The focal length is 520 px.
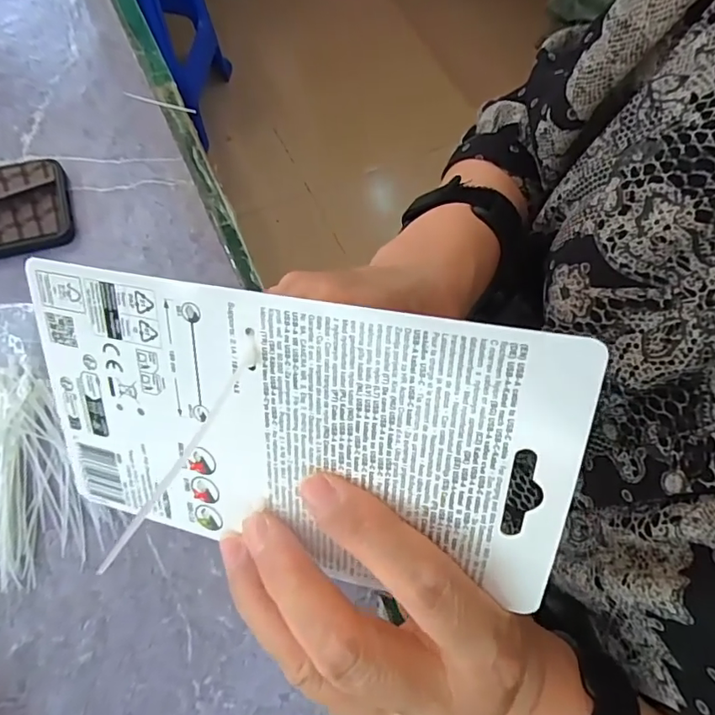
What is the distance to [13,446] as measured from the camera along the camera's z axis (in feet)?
1.076

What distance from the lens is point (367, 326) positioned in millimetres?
142

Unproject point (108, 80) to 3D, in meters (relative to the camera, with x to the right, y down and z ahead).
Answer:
(-0.227, -0.253, 0.478)

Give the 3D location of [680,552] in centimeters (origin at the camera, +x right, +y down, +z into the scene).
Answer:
(12.9, 7.8, 21.0)

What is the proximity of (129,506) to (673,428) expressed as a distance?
0.219 meters

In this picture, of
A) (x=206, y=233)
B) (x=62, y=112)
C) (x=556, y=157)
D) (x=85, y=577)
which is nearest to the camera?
(x=556, y=157)

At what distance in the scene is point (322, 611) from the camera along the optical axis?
15.3 centimetres

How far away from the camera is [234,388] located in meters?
0.164

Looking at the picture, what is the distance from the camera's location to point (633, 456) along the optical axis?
0.743 feet

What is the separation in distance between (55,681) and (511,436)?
1.026 feet

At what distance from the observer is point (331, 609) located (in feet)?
0.507

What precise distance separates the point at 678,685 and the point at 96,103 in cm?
57.3

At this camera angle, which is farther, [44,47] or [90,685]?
[44,47]

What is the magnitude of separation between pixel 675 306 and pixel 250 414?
15.9 centimetres

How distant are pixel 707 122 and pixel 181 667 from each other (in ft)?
1.204

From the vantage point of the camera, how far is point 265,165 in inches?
54.06

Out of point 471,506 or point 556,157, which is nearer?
point 471,506

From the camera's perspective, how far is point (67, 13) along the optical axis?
512 millimetres

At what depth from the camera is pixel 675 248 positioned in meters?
0.190

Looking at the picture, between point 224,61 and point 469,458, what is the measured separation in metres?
1.690

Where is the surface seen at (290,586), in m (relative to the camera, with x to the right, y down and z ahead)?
(-0.020, 0.070, 0.158)

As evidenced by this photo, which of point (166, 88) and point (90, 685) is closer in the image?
point (90, 685)

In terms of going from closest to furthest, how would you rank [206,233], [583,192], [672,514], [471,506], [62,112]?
[471,506] < [672,514] < [583,192] < [206,233] < [62,112]
